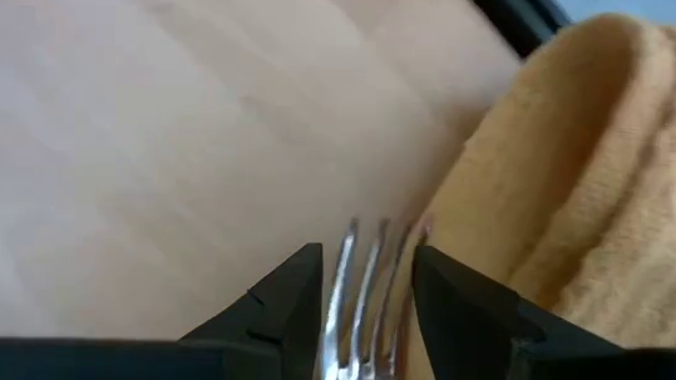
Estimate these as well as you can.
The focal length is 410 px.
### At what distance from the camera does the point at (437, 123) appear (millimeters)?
149 mm

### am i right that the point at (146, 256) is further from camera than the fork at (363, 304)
no

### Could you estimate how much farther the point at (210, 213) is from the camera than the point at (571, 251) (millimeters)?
23 mm

